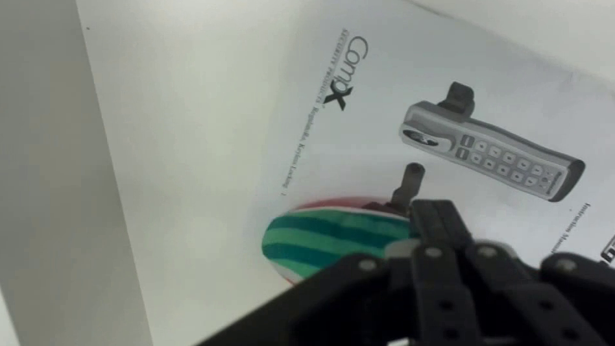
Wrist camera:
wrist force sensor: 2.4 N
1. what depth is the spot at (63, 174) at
Roughly 0.238 metres.
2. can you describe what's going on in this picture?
a dark gripper is reaching in from the bottom of the view toward a small, colorful rounded object. around it is a pale surface with a printed page showing a gray device and some text.
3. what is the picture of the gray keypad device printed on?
it's printed on the white paper.
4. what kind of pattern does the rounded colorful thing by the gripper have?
green and teal stripes
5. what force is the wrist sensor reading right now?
the wrist force sensor reads 2.4 N.
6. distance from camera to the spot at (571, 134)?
Roughly 0.231 metres.
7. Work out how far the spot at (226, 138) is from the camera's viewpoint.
Roughly 0.258 metres.
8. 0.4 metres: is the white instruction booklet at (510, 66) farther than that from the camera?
No.
